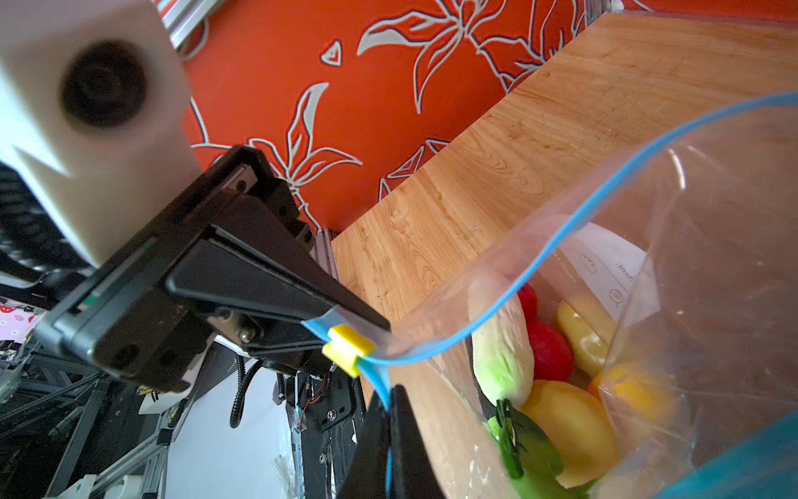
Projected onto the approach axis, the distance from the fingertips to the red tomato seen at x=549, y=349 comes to 12.3 cm.
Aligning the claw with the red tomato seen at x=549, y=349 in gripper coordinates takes 14.8 cm to the right and 11.1 cm down.
